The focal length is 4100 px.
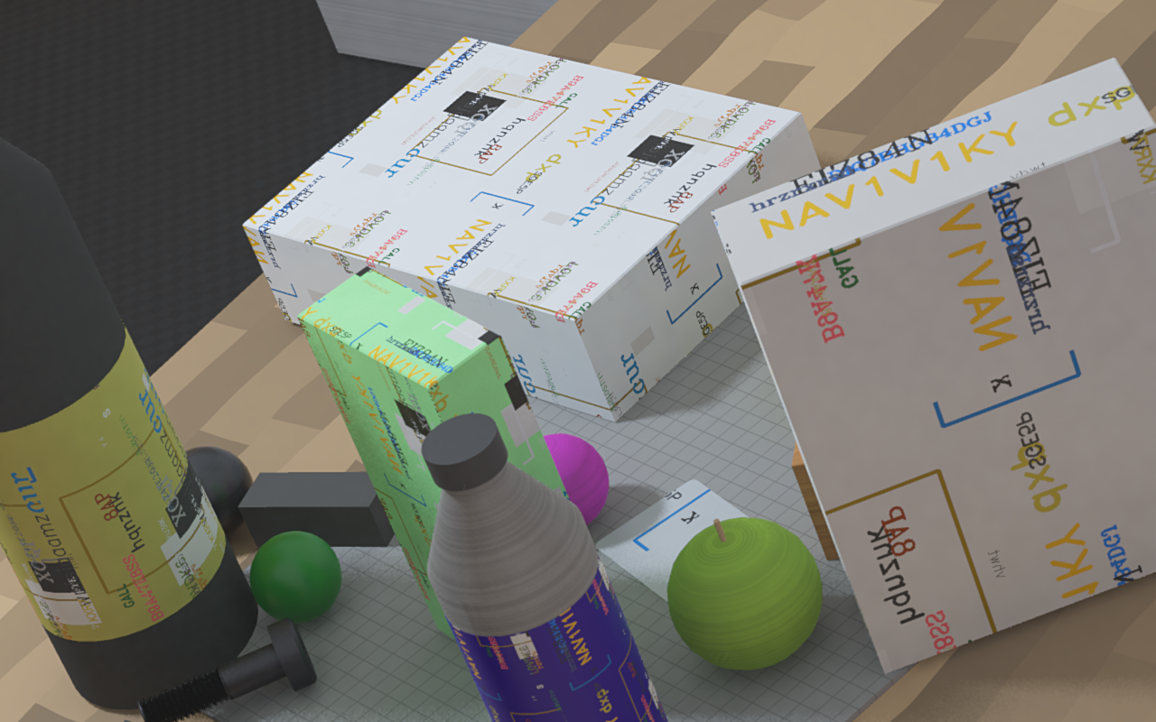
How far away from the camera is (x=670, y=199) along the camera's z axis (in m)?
1.84

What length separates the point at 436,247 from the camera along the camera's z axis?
1869 millimetres

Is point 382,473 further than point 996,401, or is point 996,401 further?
point 382,473

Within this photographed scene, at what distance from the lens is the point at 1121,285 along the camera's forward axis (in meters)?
1.54

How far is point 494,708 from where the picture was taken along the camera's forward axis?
1.58 meters

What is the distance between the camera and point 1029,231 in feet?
5.00

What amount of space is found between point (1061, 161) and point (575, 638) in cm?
25.7

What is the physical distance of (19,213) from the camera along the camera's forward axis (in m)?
1.64

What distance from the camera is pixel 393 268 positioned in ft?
6.13

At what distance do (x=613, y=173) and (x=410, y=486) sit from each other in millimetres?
266

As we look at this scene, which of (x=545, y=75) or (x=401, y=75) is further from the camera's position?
(x=401, y=75)

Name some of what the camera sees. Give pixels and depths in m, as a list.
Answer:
- box [541, 212]: 1.864 m
- block [317, 508]: 1.800 m

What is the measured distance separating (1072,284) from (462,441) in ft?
0.78

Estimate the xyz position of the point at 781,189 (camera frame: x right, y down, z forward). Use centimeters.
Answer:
(7.7, -6.5, 155.6)

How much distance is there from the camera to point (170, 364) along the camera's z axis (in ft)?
6.51

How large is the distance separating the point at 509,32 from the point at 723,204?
1771 mm

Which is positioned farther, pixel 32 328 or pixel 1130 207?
pixel 32 328

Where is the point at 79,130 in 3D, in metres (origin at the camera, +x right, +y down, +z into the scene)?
(-0.467, -0.216, 3.837)
